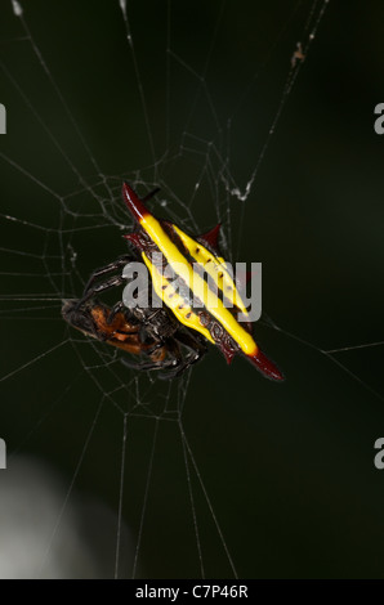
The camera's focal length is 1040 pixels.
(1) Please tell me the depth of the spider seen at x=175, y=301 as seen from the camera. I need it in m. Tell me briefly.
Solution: Roughly 0.054 m.
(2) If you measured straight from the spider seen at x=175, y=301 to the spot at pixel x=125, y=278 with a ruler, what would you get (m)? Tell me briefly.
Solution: Close to 0.004 m.
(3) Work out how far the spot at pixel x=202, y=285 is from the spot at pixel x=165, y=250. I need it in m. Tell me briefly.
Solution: Around 0.003 m.
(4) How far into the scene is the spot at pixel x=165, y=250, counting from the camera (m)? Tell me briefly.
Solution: Roughly 0.053 m from the viewpoint.
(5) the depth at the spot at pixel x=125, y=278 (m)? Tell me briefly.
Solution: Roughly 0.057 m from the viewpoint.
